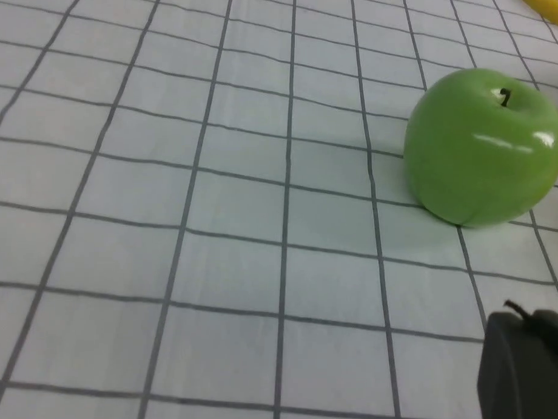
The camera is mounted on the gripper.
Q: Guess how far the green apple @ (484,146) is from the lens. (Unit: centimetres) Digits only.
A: 25.0
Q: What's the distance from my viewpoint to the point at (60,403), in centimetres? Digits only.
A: 19.4
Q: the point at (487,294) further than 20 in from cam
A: No.
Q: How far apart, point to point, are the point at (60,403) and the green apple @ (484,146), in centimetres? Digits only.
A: 20.3
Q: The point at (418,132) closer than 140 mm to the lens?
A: No.
